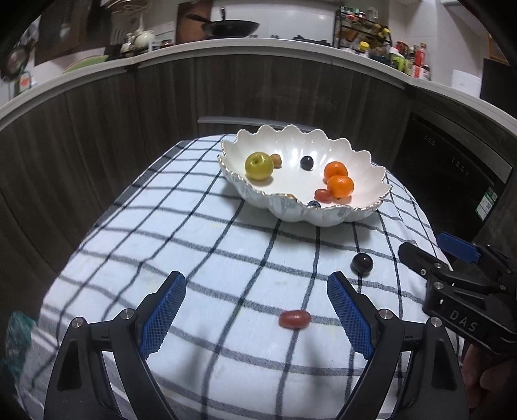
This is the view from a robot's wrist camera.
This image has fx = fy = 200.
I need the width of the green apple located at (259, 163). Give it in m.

~0.047 meters

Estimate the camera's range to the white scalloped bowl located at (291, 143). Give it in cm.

~40.4 centimeters

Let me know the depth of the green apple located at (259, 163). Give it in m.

~0.311 meters

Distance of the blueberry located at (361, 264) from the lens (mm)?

~208 millimeters

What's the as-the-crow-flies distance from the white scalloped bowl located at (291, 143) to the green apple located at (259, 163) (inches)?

~5.5 inches

